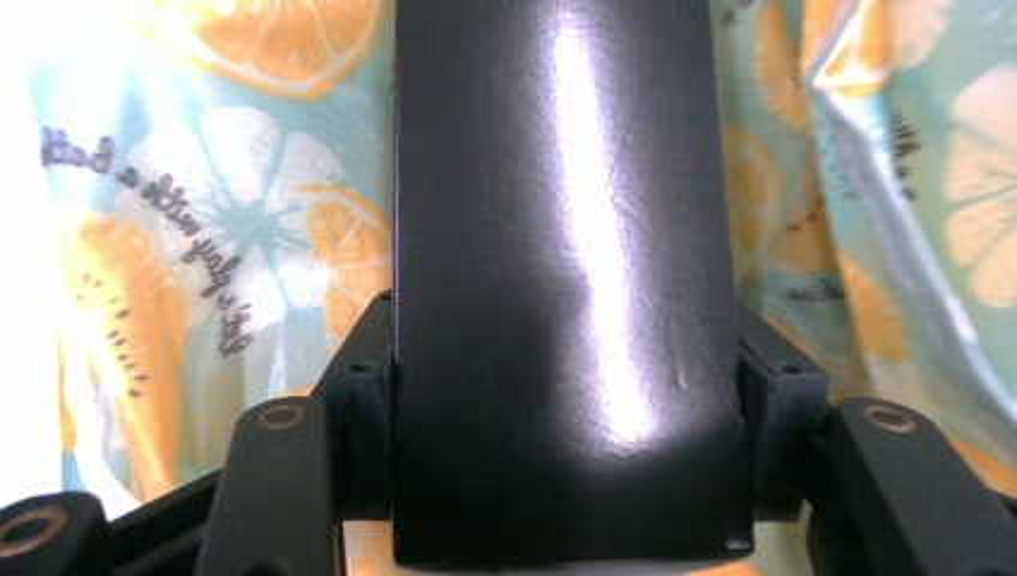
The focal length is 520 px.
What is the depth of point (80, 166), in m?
0.077
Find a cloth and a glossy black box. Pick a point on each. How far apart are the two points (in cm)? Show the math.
Cloth: at (205, 241), depth ≈ 8.7 cm
Glossy black box: at (557, 277), depth ≈ 8.1 cm
Gap across the image ≈ 5.9 cm
Depth gap = 8.7 - 8.1 = 0.6 cm
Straight-line distance = √(gap across the image² + depth gap²) = √(5.9² + 0.6²) = 5.9 cm
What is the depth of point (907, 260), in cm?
8.1
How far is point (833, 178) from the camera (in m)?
0.087
